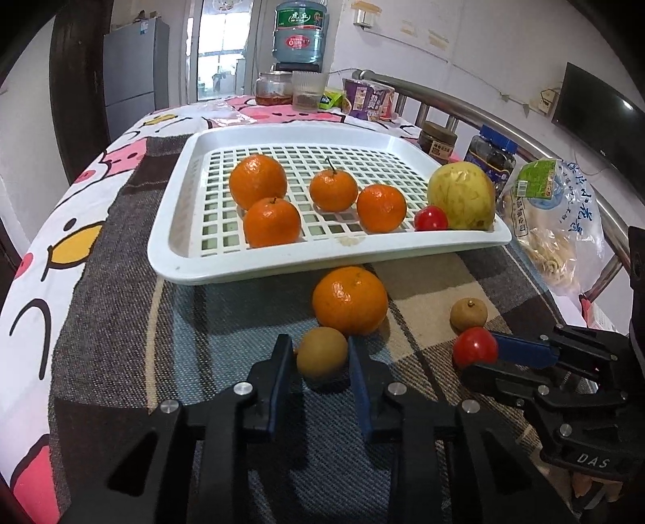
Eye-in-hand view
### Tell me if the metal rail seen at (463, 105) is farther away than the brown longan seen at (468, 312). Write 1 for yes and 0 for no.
1

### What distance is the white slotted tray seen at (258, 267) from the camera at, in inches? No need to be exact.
5 in

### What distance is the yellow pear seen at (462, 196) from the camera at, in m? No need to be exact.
0.18 m

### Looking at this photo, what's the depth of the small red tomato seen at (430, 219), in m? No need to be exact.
0.18 m

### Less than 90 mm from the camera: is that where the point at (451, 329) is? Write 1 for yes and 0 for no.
0

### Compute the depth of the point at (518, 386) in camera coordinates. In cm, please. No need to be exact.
9 cm

